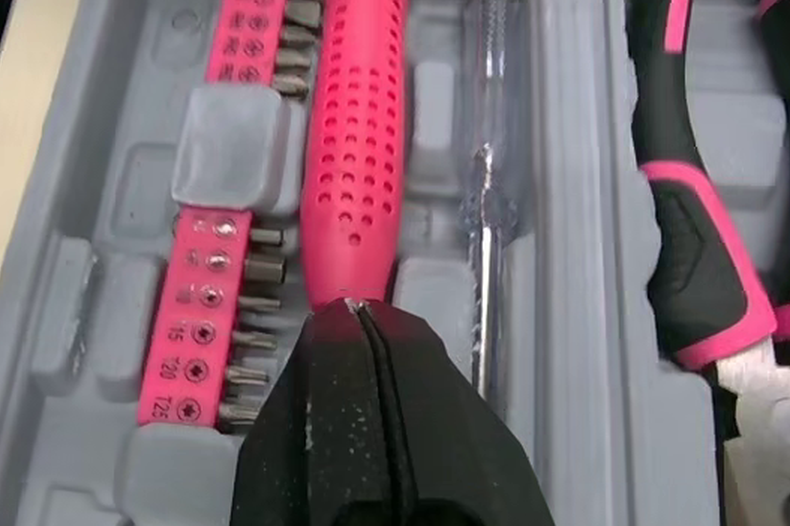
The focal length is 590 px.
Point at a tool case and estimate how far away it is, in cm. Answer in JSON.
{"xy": [69, 499], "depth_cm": 11.9}
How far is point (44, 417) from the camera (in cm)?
12.4
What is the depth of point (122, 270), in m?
0.128
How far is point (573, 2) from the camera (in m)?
0.139
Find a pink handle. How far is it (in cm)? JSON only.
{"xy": [357, 131], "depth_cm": 13.1}
